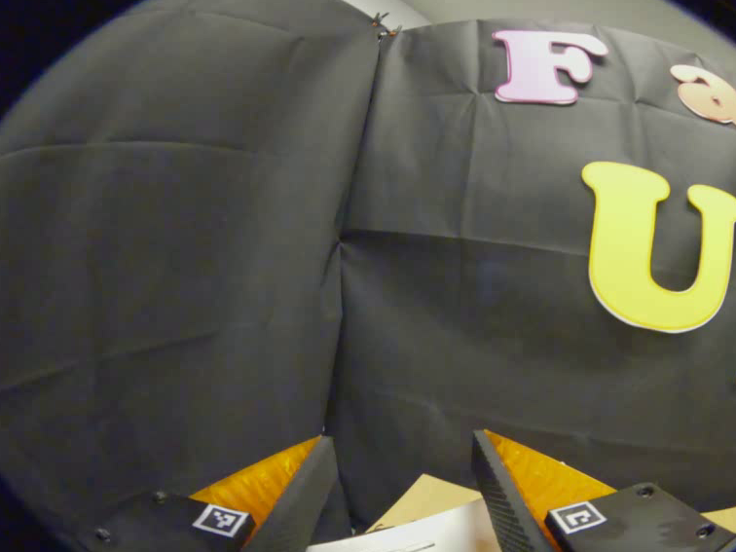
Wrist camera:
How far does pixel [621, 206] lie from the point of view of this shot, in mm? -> 407
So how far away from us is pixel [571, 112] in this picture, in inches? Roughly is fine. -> 18
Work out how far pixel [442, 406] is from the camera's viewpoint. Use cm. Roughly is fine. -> 60
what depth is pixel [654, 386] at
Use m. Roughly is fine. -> 0.35
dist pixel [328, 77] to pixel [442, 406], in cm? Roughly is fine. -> 91
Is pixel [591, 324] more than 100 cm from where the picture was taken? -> no
